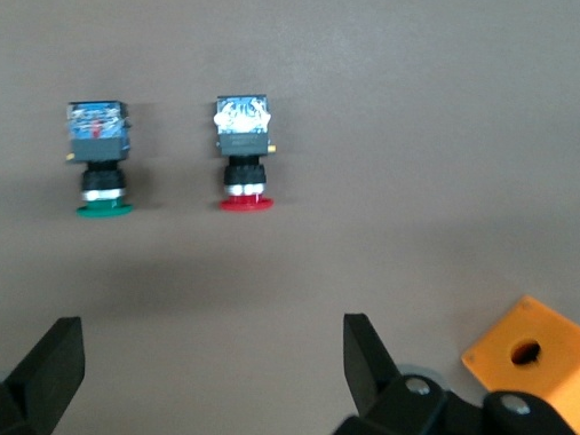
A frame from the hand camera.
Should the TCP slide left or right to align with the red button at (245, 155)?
Right.
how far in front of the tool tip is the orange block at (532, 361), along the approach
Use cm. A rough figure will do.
12 centimetres.
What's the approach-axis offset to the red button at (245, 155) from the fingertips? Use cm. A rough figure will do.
14 centimetres.
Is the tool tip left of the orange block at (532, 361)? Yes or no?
Yes.
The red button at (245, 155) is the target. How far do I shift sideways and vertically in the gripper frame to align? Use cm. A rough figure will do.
1 centimetre right, 5 centimetres up.
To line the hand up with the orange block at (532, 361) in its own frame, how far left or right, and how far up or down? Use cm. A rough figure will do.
21 centimetres right, 9 centimetres down.
